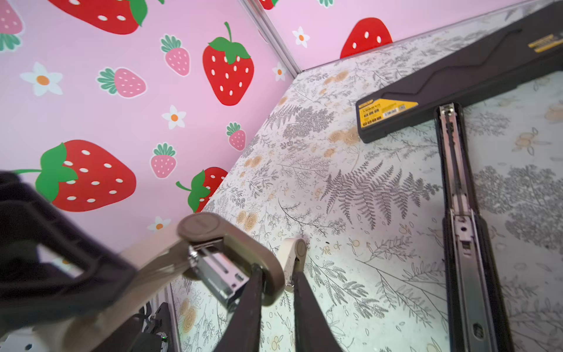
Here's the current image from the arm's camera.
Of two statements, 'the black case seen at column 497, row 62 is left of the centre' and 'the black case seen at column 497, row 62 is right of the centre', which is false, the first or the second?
the first
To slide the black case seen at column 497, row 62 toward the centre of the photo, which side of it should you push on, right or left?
right
